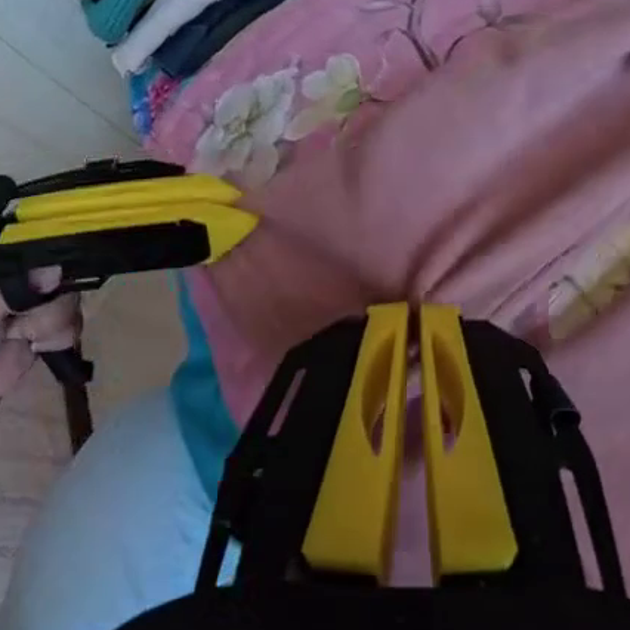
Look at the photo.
Work out how far pixel (195, 468) is from the camera's viewpoint. Reply in plain English.
The depth is 32 centimeters.

Work out how far pixel (238, 139) is from the camera's viewpoint. Reply in plain English.
The depth is 35 centimeters.

Work out how far pixel (110, 17) is from the camera's viewpoint. Reply in plain English.
The depth is 42 centimeters.

